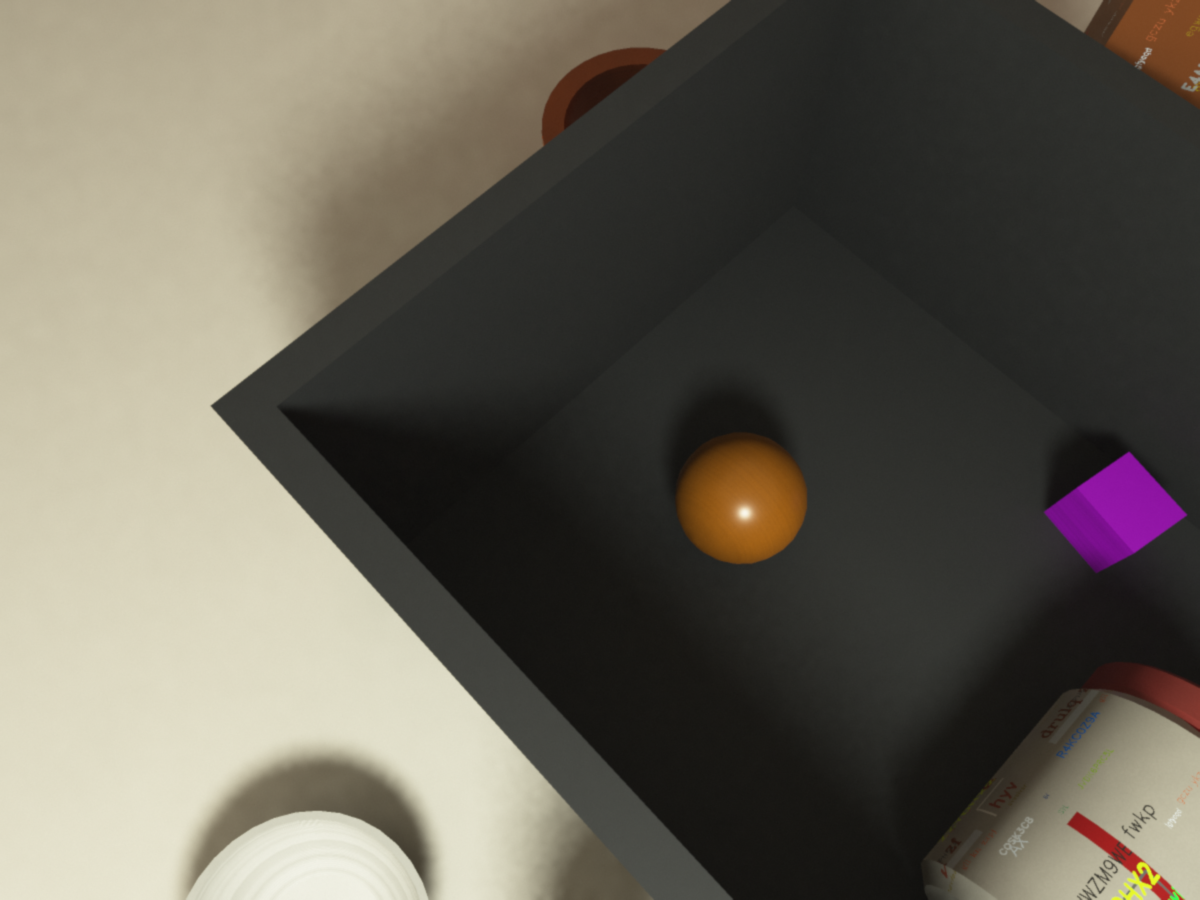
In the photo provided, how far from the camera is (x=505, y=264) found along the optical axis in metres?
0.325

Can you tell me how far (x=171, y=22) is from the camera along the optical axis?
1.840ft

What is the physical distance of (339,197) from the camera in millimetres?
515

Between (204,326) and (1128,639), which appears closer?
(1128,639)

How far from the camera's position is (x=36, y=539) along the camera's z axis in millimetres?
447

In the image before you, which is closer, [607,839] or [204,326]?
[607,839]

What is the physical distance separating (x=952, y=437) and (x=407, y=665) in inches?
10.77

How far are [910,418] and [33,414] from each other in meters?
0.425

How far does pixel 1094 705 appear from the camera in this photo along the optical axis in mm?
350

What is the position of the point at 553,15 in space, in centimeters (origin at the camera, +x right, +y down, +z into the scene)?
(-2.7, -25.2, 56.0)

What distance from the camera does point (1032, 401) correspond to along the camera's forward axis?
0.465 m

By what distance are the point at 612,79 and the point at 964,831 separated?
0.378m

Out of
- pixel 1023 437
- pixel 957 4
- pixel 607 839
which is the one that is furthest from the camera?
pixel 1023 437

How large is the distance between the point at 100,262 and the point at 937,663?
45.6cm

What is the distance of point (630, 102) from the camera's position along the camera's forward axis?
1.062ft

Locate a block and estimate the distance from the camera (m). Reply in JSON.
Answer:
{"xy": [1115, 513], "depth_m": 0.409}

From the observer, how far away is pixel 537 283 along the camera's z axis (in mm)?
352

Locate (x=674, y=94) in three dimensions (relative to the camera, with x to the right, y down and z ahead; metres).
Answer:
(0.025, -0.121, 0.328)
